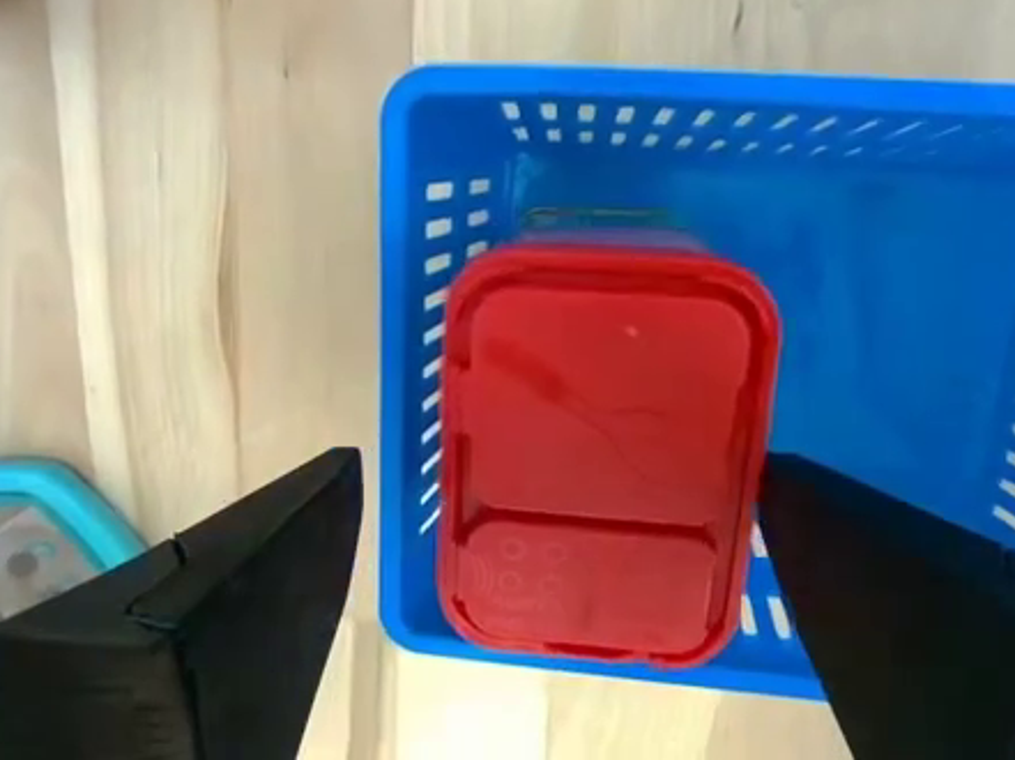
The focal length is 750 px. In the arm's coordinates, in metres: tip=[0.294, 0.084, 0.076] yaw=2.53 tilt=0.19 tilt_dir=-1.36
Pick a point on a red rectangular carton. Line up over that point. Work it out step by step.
Red rectangular carton: at (606, 457)
Spot straight below the gripper: (559, 482)
Gap right in the image ≈ 0.007 m
Gap up in the image ≈ 0.005 m
Image right, in the arm's axes = (cos(yaw), sin(yaw)) = (cos(2.53), sin(2.53)) = (-0.819, 0.574)
Image up, in the arm's axes = (-sin(yaw), cos(yaw)) = (-0.574, -0.819)
Move = gap right × image right + gap up × image up = 0.007 × (-0.819, 0.574) + 0.005 × (-0.574, -0.819) = (-0.009, 0.000) m
New position = tip + move = (0.294, 0.084) + (-0.009, 0.000) = (0.285, 0.084) m
Length of the move = √((-0.009)² + 0.000²) = 0.009 m
Lined up before moving (within 0.02 m)? 0.009 < 0.02, so yes
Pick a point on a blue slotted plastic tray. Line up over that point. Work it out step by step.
Blue slotted plastic tray: at (947, 279)
Spot straight below the gripper: (559, 482)
Gap right in the image ≈ 0.086 m
Gap up in the image ≈ 0.021 m
Image right, in the arm's axes = (cos(yaw), sin(yaw)) = (cos(2.53), sin(2.53)) = (-0.819, 0.574)
Image up, in the arm's axes = (-sin(yaw), cos(yaw)) = (-0.574, -0.819)
Move = gap right × image right + gap up × image up = 0.086 × (-0.819, 0.574) + 0.021 × (-0.574, -0.819) = (-0.082, 0.032) m
New position = tip + move = (0.294, 0.084) + (-0.082, 0.032) = (0.212, 0.116) m
Length of the move = √((-0.082)² + 0.032²) = 0.088 m
Lined up before moving (within 0.02 m)? 0.088 ≥ 0.02, so no
